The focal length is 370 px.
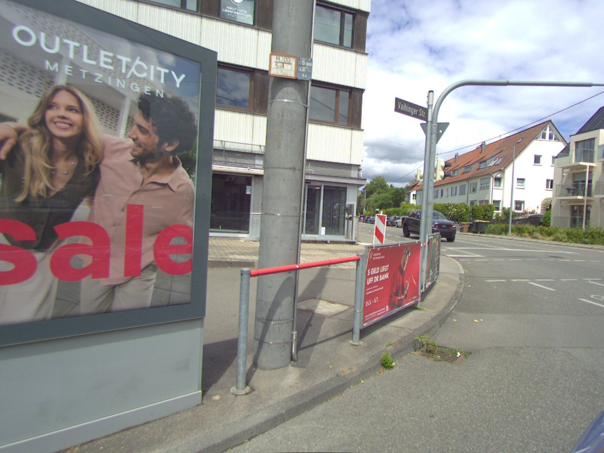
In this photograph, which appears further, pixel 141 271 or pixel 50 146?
pixel 141 271

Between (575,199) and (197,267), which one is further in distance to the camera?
(575,199)

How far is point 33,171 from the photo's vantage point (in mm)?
2187

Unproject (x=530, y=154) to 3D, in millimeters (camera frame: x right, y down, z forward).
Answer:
(28868, -8795, 46158)

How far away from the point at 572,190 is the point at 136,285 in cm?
3707

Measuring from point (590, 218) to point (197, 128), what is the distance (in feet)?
124

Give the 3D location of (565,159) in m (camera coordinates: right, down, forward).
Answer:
(24.21, -5.95, 33.52)

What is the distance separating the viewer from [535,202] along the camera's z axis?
46304 millimetres

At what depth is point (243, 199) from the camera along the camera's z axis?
65.1ft

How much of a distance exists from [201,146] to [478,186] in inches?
2273

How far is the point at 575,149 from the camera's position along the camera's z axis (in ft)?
106

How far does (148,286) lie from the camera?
629 centimetres

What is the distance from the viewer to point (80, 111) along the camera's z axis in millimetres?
2313

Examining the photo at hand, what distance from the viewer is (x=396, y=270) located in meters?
4.99

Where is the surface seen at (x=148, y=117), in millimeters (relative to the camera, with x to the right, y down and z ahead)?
(-1036, -711, 2575)

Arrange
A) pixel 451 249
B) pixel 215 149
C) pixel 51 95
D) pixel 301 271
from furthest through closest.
pixel 451 249 > pixel 301 271 > pixel 215 149 > pixel 51 95

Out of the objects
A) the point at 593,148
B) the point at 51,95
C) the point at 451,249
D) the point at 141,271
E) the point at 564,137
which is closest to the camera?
the point at 51,95

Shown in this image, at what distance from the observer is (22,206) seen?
2.15 m

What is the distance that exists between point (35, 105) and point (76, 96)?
22cm

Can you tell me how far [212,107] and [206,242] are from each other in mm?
962

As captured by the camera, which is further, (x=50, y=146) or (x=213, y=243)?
(x=213, y=243)

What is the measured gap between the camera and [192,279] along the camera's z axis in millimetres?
6960

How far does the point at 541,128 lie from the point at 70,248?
55.3m
